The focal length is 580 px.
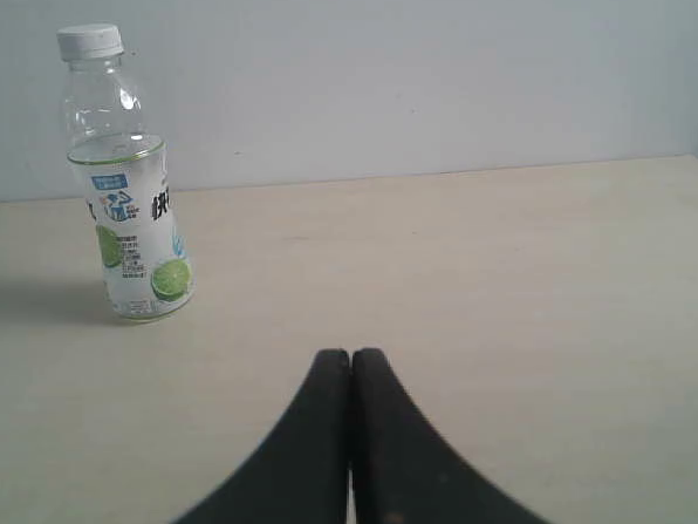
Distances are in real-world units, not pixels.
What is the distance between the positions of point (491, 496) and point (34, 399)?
0.422 m

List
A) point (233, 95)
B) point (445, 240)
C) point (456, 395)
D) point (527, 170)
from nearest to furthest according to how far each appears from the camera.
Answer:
point (456, 395) < point (445, 240) < point (233, 95) < point (527, 170)

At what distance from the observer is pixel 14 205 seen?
2.272 ft

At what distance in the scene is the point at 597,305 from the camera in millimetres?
485

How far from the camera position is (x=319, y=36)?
0.620 meters

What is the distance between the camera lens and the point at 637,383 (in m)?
0.408

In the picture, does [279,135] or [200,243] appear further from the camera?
[279,135]

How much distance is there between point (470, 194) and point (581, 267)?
0.179 meters

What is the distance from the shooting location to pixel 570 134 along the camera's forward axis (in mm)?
710

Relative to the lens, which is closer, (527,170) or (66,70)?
(66,70)

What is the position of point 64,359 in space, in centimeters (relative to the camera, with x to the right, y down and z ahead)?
(-21.7, 7.4, 44.9)

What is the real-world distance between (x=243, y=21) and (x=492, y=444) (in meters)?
0.484

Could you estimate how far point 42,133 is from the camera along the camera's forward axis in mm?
667

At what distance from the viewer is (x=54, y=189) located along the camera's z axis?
71.0cm

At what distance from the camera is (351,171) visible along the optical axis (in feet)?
2.358

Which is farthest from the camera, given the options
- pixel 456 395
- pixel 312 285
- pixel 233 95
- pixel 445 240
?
pixel 233 95

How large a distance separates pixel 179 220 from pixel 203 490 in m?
0.362

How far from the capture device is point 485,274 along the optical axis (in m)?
0.530

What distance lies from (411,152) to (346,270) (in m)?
0.234

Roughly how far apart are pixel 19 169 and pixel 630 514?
0.705 metres

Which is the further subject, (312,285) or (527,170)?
(527,170)

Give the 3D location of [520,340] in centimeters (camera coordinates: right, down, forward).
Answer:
(13.2, 6.0, 45.0)

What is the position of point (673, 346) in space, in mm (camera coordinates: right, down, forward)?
(242, 62, 440)
